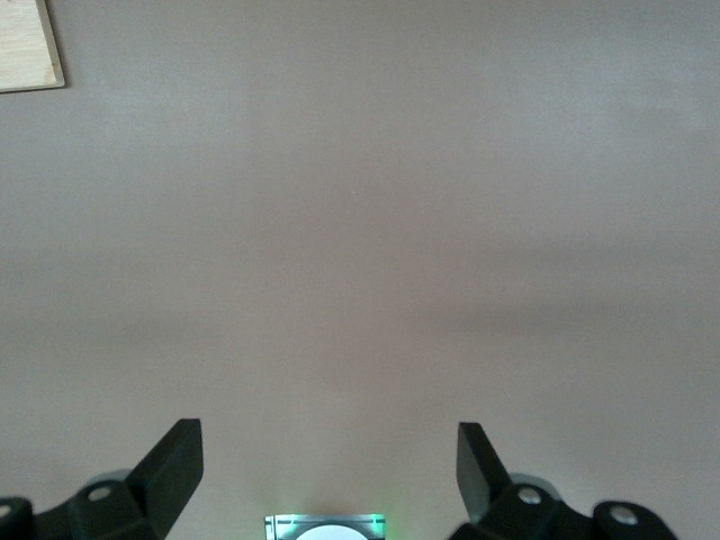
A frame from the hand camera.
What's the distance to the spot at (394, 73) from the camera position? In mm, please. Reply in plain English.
Seen from the camera, the spot at (394, 73) lies at a depth of 529mm.

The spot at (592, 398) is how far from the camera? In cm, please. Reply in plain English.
In camera coordinates, the spot at (592, 398) has a depth of 65.6cm.

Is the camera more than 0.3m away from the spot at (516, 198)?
Yes

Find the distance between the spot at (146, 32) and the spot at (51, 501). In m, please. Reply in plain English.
A string stretched from the spot at (146, 32) to the spot at (51, 501) would measure 0.718m.

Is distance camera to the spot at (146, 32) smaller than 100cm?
Yes

